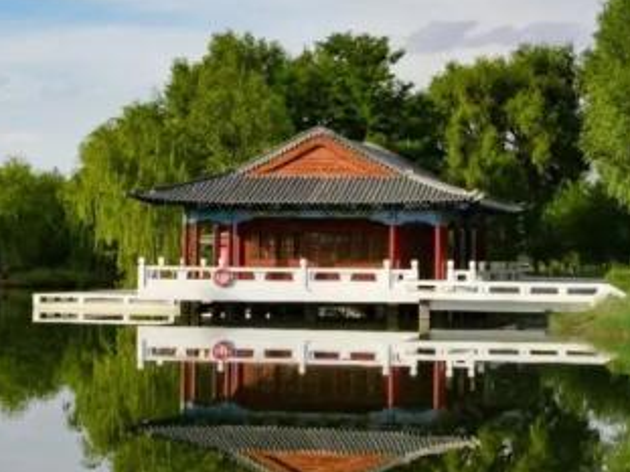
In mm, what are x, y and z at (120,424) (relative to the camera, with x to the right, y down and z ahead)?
(-2411, 2340, 20505)

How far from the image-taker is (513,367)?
28.0 metres

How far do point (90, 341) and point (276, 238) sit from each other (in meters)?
10.9

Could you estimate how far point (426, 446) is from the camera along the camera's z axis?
60.9ft

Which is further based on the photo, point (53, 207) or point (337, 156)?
point (53, 207)

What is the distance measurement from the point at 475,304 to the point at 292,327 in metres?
4.35

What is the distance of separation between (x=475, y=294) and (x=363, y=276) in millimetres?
3737

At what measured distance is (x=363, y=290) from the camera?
130 feet

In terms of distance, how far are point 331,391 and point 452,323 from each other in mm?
16613

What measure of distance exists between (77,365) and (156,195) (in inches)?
571

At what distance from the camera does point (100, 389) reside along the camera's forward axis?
24.9 m

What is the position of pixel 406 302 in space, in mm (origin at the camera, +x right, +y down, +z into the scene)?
(2255, 1654, 40398)

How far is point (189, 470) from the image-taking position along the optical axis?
54.5ft

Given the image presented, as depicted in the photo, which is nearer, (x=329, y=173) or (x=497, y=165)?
(x=329, y=173)

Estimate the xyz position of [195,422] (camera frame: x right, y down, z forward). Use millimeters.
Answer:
(-1490, 2329, 20580)

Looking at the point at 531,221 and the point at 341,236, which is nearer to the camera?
the point at 341,236

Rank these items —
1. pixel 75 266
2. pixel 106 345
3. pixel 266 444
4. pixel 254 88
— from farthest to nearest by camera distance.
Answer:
pixel 75 266
pixel 254 88
pixel 106 345
pixel 266 444

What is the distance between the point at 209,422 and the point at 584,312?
53.4 feet

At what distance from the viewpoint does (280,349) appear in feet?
105

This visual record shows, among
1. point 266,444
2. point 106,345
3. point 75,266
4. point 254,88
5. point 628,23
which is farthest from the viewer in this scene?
point 75,266

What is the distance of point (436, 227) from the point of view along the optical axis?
4202 centimetres

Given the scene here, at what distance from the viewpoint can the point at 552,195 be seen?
197 feet

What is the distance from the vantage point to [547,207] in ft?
189
